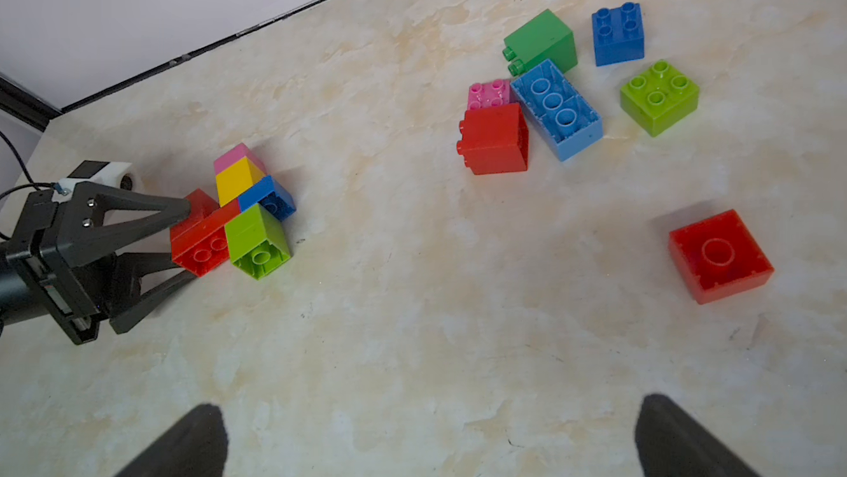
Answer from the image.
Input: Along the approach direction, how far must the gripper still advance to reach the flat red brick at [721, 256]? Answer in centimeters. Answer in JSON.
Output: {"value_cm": 11.0}
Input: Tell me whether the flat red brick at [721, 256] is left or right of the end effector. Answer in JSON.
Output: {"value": "right"}
